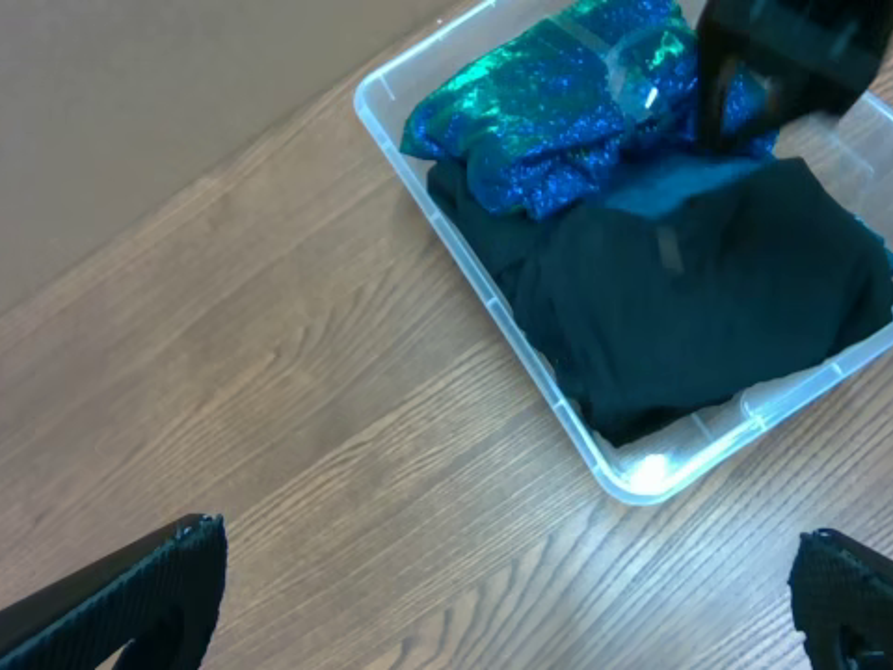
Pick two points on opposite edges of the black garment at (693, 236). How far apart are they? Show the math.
Physical size ≈ 21.2 cm
Edges: (515, 310), (819, 184)
Apparent size = sqrt((819 - 515)^2 + (310 - 184)^2) = 329 px
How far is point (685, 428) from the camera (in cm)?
44.1
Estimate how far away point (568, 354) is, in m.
0.361
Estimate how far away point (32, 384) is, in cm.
61.4
